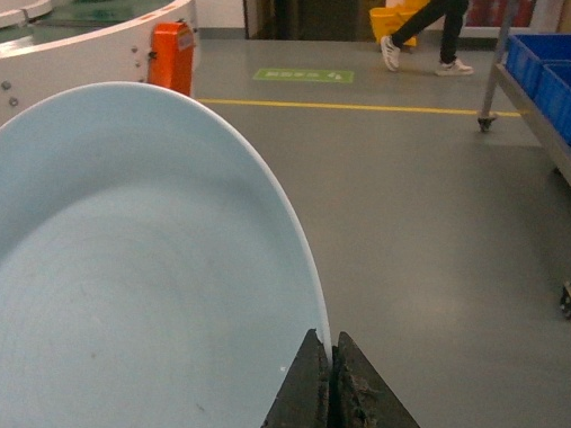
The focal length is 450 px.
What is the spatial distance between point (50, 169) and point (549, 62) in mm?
2258

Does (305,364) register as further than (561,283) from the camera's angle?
No

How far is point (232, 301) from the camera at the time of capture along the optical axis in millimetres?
127

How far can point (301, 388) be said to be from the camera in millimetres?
77

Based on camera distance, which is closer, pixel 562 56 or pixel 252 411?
pixel 252 411

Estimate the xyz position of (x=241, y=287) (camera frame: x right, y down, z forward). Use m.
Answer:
(-0.012, 0.021, 0.126)

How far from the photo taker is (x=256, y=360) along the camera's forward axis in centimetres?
11.9

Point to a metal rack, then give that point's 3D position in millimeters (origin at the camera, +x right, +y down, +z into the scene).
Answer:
[547, 131], at (1013, -319, 1765)

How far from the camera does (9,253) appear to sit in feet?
0.538

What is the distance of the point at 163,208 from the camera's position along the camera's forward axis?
0.145 metres

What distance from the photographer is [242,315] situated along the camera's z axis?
0.124 metres

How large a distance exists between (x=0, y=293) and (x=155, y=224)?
6.8 centimetres

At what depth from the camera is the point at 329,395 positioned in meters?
0.084

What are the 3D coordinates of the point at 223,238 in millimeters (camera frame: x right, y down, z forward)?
(-18, 7, 132)

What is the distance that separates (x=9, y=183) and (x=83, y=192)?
2.8cm

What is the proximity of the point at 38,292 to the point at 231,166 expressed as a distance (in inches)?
3.34

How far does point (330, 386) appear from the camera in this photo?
0.085 m

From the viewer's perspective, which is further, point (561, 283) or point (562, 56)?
point (562, 56)
